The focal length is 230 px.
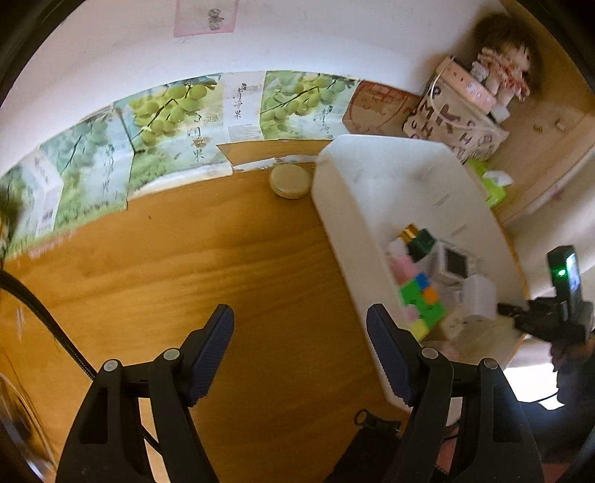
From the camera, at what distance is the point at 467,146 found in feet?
1.006

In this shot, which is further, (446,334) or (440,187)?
(440,187)

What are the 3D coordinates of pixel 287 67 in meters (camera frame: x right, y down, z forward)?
(-0.015, -0.250, 0.243)

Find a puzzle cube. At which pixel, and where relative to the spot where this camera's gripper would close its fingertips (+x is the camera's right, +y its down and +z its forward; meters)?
(424, 301), offset (0.125, 0.017, 0.067)

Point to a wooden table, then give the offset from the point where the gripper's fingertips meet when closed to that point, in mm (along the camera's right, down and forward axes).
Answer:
[208, 260], offset (-95, -22, 101)

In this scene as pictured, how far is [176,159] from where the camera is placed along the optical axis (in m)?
0.275

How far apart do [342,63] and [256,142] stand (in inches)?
7.26

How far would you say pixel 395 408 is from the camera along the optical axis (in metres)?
0.199

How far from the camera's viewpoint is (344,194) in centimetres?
20.2

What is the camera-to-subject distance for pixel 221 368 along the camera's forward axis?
19.0 cm

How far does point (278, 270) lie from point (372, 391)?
0.172m

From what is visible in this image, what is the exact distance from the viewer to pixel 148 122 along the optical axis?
0.237m

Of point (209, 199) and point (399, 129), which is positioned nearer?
point (209, 199)

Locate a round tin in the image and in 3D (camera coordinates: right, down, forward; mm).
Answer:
[290, 181], at (-9, -84, 277)

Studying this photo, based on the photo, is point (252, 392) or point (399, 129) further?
point (399, 129)

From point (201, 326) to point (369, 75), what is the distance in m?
0.427

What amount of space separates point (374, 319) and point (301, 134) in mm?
326

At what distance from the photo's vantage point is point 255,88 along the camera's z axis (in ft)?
0.860

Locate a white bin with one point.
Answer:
[357,193]

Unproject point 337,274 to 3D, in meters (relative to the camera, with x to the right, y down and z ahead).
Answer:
(0.044, 0.029, 0.254)

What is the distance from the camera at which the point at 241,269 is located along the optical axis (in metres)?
0.235
